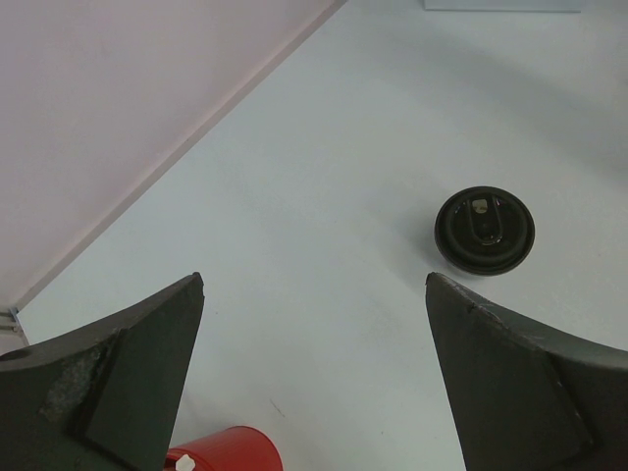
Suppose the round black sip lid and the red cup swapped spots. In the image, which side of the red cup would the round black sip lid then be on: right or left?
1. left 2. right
1. left

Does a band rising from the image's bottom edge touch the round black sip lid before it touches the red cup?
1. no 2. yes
1. no

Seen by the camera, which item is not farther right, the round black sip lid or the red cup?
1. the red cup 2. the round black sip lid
1. the red cup

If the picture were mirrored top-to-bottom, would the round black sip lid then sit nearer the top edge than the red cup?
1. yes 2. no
2. no

